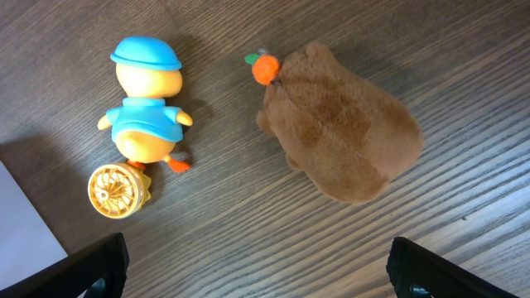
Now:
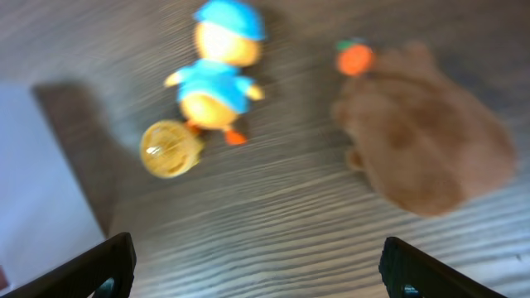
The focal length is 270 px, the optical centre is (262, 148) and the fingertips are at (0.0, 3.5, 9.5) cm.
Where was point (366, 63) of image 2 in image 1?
[274, 71]
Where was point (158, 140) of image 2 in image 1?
[103, 184]
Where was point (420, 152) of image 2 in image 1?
[330, 146]
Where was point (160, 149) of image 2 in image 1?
[107, 192]
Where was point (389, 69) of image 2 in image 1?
[293, 73]
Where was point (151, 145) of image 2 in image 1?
[97, 190]
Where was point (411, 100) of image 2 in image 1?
[313, 99]
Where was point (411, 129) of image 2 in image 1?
[317, 126]
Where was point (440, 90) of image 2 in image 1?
[337, 84]
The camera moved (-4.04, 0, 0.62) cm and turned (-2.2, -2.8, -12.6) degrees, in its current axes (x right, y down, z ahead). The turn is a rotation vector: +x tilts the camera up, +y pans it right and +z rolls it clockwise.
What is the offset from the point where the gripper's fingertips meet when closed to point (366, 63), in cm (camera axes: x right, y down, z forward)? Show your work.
In image 1: (274, 71)
Lens distortion: small
Without the rotation = (274, 71) rotated by (2.2, 2.8, 12.6) degrees = (305, 65)
Disparity in x = 305 - 366 = -61 px
Pixels from centre = 305 - 262 = 43 px
Depth = (focal length · move right - pixels from centre · move ahead) / disparity = (270 · (-4.04) - 43 · 0.62) / (-61) = (-1090.8 - 26.66) / (-61) = -1117.46 / (-61) = 18.3 cm
Right of the camera = (x - centre x) · depth / focal length = (366 - 262) · 18.3 / 270 = 7.0 cm
Down from the camera = (y - centre y) · depth / focal length = (63 - 148) · 18.3 / 270 = -5.8 cm
Offset = (right, down, depth) - fingertips = (7.0, -5.8, 18.3) - (0.0, 3.5, 9.5) = (7.0, -9.3, 8.8) cm
Between the fingers? no
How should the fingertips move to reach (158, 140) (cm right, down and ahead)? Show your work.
In image 1: (103, 184)
Lens distortion: small
Without the rotation = (103, 184) rotated by (2.2, 2.8, 12.6) degrees = (118, 140)
Disparity in x = 118 - 158 = -40 px
Pixels from centre = 118 - 262 = -144 px
Depth = (focal length · move right - pixels from centre · move ahead) / disparity = (270 · (-4.04) - (-144) · 0.62) / (-40) = (-1090.8 - (-89.28)) / (-40) = -1001.52 / (-40) = 25.0 cm
Right of the camera = (x - centre x) · depth / focal length = (158 - 262) · 25.0 / 270 = -9.6 cm
Down from the camera = (y - centre y) · depth / focal length = (140 - 148) · 25.0 / 270 = -0.7 cm
Offset = (right, down, depth) - fingertips = (-9.6, -0.7, 25.0) - (0.0, 3.5, 9.5) = (-9.6, -4.2, 15.5) cm
Between the fingers? no
